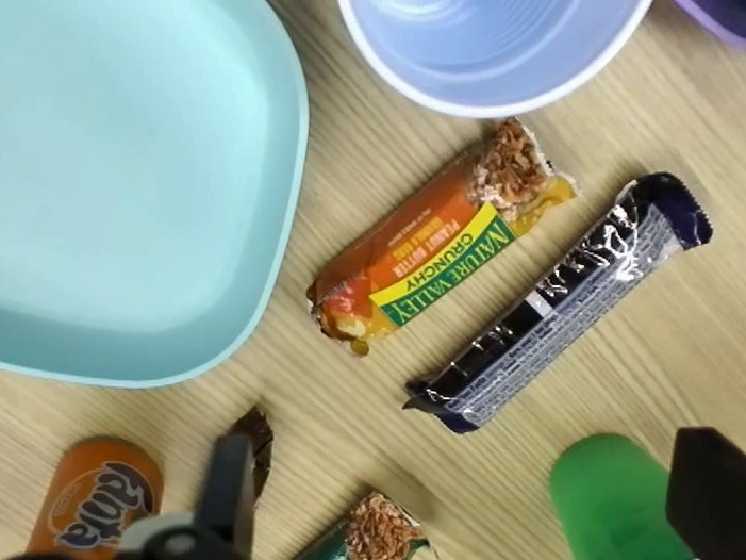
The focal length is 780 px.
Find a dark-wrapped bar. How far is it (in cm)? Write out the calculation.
Position in the image: (564, 310)
Edge pixels: (424, 412), (692, 193)
Size in the image = sqrt((692 - 424)^2 + (412 - 193)^2) = 346 px
Physical size ≈ 15.7 cm
Depth = focal length * physical size / size in the image = 780 * 15.7 / 346 = 35.4 cm
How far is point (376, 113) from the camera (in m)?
0.337
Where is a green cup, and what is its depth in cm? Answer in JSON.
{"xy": [602, 501], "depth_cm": 38.8}
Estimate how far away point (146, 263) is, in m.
0.361
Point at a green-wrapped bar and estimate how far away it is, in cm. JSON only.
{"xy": [362, 547], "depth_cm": 42.4}
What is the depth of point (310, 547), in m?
0.442
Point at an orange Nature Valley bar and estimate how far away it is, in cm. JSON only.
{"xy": [431, 251], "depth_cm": 34.2}
